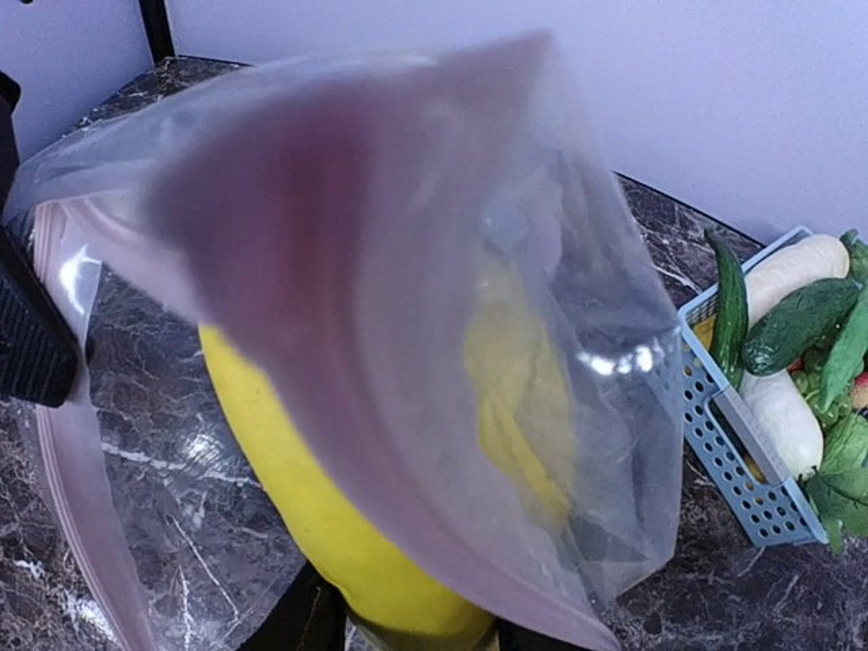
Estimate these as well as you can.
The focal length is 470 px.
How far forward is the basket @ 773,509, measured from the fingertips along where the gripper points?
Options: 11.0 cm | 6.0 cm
11.0 cm
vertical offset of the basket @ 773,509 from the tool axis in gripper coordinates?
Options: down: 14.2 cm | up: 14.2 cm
down: 14.2 cm
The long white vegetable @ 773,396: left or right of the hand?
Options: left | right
right
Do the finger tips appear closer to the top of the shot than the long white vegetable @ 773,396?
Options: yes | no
no
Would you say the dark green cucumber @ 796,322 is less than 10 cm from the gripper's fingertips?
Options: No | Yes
No
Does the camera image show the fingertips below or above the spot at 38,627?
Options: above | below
above
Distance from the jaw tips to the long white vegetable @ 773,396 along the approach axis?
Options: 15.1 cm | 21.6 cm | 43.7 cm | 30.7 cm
15.1 cm
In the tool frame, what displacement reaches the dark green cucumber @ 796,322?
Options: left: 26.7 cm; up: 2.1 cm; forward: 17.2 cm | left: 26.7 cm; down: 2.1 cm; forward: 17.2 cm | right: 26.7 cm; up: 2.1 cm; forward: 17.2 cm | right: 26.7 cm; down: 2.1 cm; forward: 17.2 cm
right: 26.7 cm; down: 2.1 cm; forward: 17.2 cm
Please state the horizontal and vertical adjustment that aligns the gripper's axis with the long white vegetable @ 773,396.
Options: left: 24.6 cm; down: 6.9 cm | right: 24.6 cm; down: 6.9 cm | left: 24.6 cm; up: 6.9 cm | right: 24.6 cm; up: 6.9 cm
right: 24.6 cm; down: 6.9 cm
